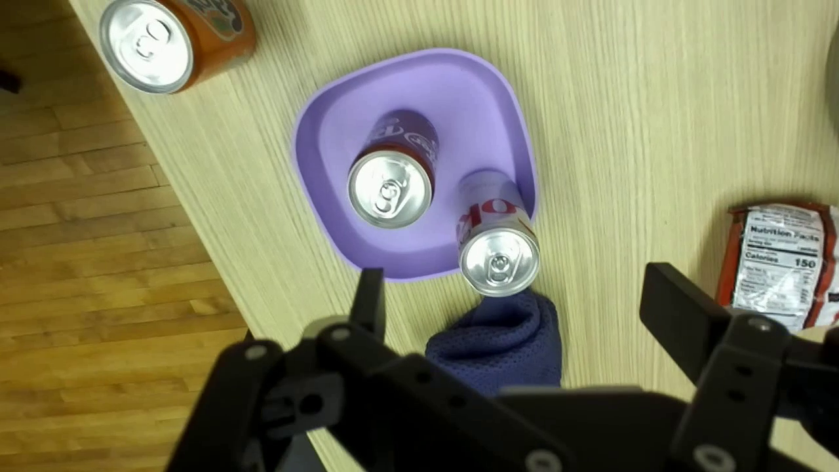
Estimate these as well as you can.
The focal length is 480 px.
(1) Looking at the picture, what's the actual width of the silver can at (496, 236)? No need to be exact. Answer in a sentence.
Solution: Width-wise, the silver can at (496, 236) comes in at 51 mm.
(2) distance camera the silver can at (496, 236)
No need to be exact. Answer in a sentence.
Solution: The silver can at (496, 236) lies at roughly 316 mm from the camera.
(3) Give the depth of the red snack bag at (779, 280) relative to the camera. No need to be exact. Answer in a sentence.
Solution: The depth at the red snack bag at (779, 280) is 383 mm.
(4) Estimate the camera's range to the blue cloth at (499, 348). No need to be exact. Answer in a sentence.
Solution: The z-distance from the camera to the blue cloth at (499, 348) is 440 mm.
